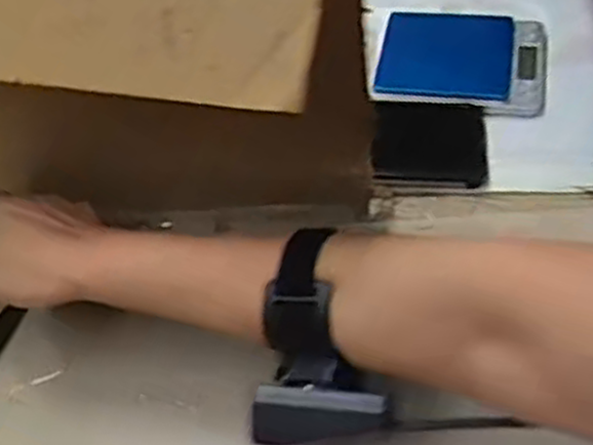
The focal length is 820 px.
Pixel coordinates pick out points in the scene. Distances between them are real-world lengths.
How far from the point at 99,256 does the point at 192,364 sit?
10.2 centimetres

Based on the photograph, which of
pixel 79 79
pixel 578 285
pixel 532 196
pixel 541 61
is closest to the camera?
pixel 578 285

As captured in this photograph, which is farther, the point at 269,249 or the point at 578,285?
the point at 269,249

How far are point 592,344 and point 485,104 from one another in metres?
0.31

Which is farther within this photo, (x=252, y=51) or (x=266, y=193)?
(x=266, y=193)

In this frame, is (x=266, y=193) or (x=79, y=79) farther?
(x=266, y=193)

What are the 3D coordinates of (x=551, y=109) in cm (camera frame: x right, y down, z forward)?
(18.9, -8.4, 61.5)

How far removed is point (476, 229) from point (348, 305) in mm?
209

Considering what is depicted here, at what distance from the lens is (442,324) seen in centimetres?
36.4

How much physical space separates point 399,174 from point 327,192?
0.05 m

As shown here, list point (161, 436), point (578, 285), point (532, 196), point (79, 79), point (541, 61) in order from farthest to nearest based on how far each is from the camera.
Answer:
point (541, 61)
point (532, 196)
point (161, 436)
point (79, 79)
point (578, 285)

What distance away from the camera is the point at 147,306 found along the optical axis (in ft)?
1.45

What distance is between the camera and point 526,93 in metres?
0.62

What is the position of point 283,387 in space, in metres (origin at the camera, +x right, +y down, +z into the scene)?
(-0.006, 0.081, 0.398)

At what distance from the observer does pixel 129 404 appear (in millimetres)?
503

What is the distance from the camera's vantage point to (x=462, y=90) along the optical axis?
61.8 cm

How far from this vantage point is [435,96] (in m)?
0.62

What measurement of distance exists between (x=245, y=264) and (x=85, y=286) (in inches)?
3.61

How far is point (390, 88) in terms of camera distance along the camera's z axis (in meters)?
0.62

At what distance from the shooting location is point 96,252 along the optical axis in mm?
439

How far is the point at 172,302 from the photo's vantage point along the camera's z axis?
434 mm

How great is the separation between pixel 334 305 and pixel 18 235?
0.20m

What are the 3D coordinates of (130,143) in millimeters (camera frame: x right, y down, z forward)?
(-112, -54, 551)
